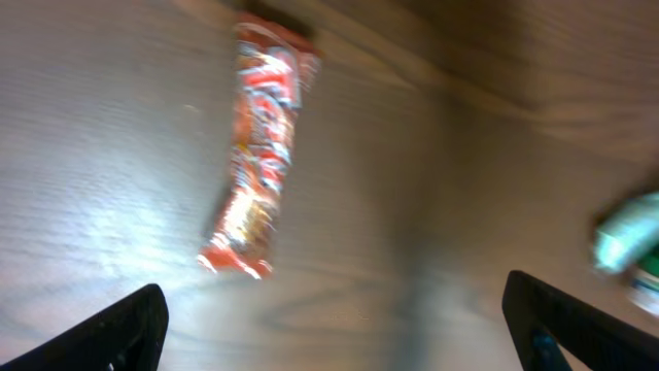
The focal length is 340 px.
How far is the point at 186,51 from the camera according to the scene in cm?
20.3

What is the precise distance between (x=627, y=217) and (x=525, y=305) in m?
0.44

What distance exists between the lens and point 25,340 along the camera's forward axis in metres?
0.23

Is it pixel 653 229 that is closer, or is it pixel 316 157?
pixel 316 157

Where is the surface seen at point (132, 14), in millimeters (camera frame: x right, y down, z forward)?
(-110, -96, 187)

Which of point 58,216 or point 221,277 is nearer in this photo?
point 58,216

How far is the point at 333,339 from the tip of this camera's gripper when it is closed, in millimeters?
266

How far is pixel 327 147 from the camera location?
256 mm

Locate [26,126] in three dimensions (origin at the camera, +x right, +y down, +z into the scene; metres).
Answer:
(-0.173, -0.033, 0.191)

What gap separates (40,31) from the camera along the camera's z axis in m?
0.18

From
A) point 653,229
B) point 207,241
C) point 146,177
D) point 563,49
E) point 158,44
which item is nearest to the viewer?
point 158,44

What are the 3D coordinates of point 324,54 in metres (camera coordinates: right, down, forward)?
(-0.001, -0.089, 0.229)

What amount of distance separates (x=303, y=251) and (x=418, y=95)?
159 millimetres

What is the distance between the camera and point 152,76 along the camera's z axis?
20.2cm

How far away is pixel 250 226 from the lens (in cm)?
25.8

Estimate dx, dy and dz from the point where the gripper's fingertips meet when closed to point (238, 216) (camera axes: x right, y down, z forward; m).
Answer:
(-0.066, -0.010, 0.158)

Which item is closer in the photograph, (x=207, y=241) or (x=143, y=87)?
(x=143, y=87)

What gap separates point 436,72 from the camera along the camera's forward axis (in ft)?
0.86

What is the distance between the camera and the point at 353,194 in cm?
27.8

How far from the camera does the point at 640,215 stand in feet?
1.30

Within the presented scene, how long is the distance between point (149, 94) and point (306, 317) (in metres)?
0.23

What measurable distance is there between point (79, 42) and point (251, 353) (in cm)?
27.3

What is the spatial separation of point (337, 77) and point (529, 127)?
0.20 meters

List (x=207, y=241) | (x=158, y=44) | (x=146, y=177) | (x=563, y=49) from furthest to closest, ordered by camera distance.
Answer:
(x=563, y=49) → (x=207, y=241) → (x=146, y=177) → (x=158, y=44)

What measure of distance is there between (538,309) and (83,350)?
0.10 metres

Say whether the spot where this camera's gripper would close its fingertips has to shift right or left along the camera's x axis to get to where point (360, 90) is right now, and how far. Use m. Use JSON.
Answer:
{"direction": "right", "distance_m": 0.026}

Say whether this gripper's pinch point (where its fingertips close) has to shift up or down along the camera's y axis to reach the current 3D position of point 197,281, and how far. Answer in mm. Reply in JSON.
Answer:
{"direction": "down", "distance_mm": 42}
